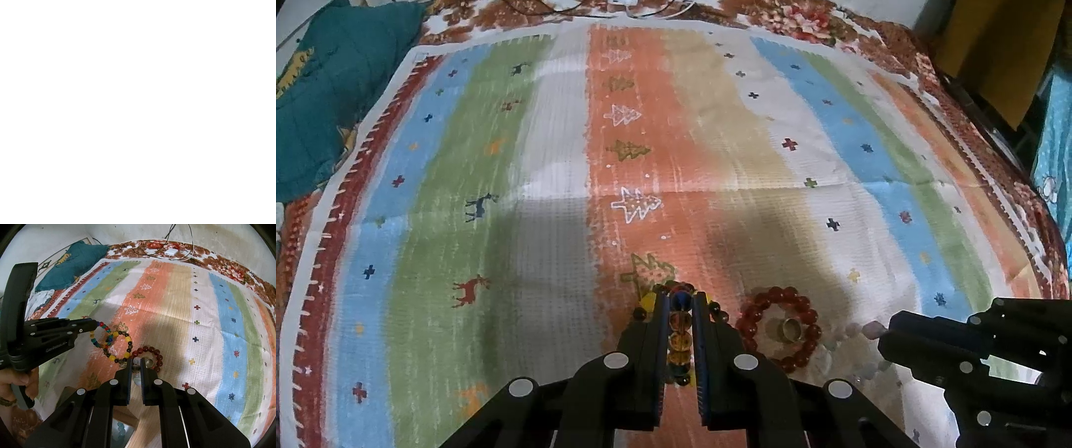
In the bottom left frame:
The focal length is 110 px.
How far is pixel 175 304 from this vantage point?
303 millimetres

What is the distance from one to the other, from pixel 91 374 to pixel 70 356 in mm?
86

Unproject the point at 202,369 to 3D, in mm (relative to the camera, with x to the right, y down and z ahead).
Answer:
(143, 72, 197)

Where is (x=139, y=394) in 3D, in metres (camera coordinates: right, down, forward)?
(0.004, 0.115, 0.191)

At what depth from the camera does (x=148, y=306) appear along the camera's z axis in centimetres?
31.0

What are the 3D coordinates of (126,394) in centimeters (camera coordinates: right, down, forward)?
(-0.8, 4.3, 7.0)

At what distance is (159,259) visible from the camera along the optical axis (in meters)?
0.50

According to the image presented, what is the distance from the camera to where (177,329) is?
0.842 feet

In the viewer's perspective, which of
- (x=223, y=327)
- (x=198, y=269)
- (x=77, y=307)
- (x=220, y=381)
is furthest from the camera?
(x=198, y=269)

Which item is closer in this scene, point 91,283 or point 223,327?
point 223,327

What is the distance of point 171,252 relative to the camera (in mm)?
538

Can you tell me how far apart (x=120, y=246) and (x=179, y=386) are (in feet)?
3.41

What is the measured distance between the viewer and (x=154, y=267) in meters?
0.44

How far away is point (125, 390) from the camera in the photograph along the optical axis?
0.239ft

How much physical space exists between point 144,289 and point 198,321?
0.22 meters

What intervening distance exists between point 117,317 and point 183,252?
70.8cm

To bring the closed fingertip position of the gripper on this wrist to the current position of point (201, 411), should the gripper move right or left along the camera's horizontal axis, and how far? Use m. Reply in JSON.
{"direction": "right", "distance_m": 0.042}

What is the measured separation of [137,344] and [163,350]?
6.2 cm

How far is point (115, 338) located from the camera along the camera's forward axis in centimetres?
26.5

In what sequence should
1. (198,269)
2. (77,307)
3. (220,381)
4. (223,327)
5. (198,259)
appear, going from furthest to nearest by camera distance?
(198,259), (198,269), (77,307), (223,327), (220,381)

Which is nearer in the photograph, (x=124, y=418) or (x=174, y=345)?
(x=124, y=418)

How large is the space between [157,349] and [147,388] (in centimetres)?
16.7

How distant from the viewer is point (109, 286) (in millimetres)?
396

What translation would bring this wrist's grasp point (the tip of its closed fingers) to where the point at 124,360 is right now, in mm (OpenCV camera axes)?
(-31, 16, 100)

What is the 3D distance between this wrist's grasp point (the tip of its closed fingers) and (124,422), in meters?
0.09

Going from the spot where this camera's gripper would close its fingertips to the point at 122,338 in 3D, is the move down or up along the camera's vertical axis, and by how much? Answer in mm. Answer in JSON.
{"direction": "up", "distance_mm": 32}

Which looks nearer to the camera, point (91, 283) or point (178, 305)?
point (178, 305)
